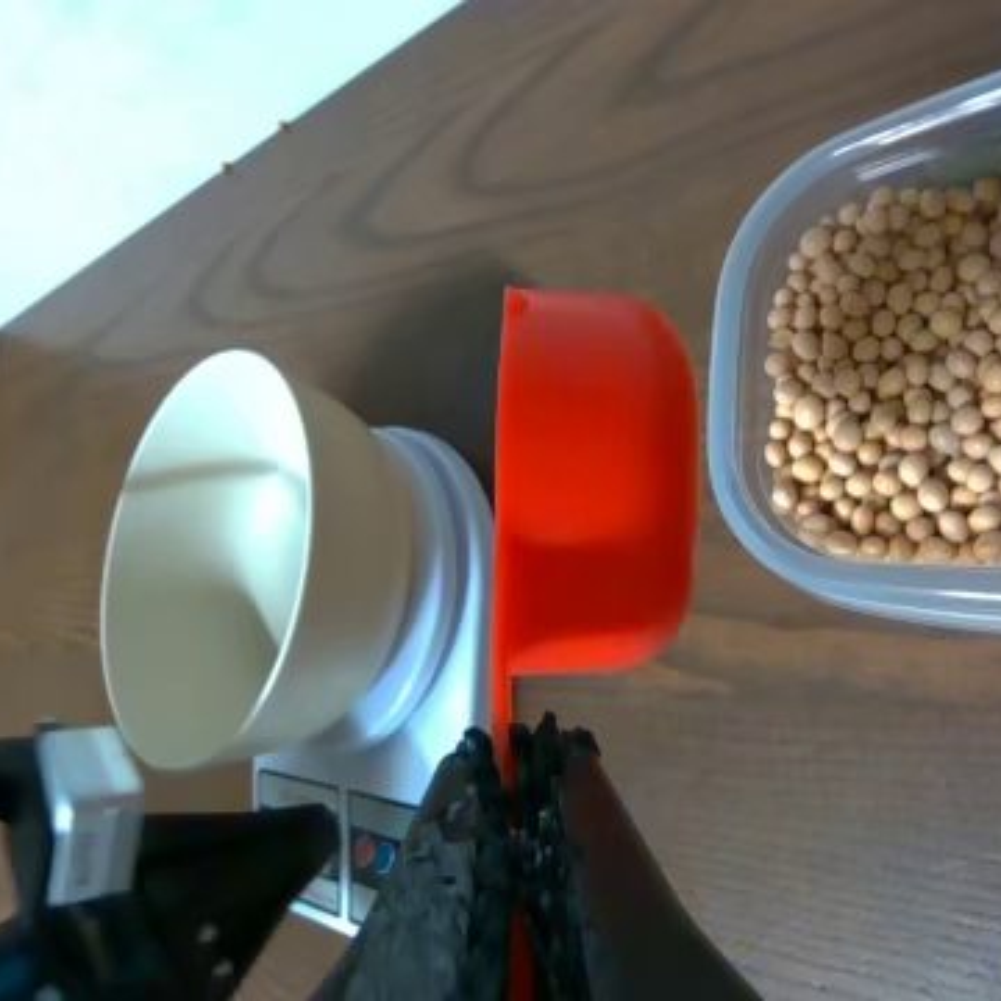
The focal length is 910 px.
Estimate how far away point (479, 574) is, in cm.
35.8
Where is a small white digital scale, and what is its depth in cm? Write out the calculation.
Position in the image: (362, 768)
Edge pixels: (306, 916), (471, 470)
Apparent size = sqrt((471 - 306)^2 + (916 - 470)^2) = 476 px
Actual size: about 21.5 cm
Depth = focal length * actual size / apparent size = 910 * 21.5 / 476 = 41.1 cm
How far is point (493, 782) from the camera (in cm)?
8.8
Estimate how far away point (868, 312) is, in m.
0.223
